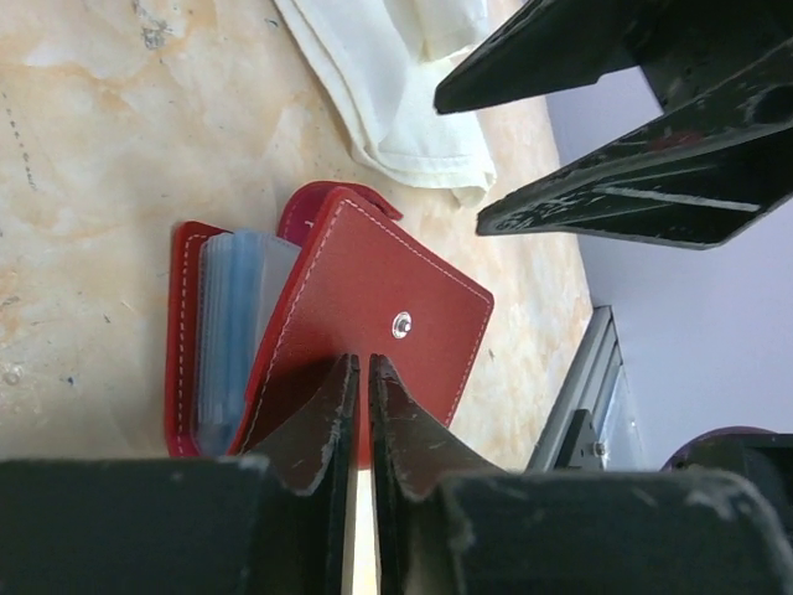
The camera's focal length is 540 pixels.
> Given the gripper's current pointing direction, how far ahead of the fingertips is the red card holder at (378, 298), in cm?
Around 1.6 centimetres forward.
